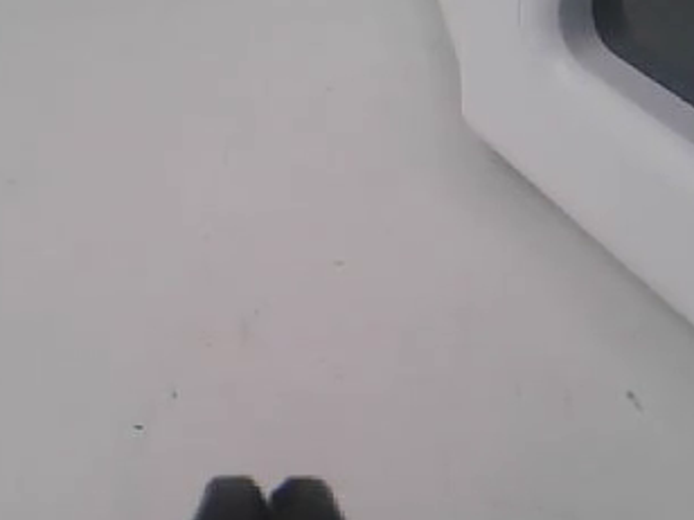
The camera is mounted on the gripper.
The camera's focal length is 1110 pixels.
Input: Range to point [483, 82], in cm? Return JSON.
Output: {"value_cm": 40.9}
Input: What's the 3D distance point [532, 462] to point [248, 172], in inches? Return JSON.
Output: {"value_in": 7.4}
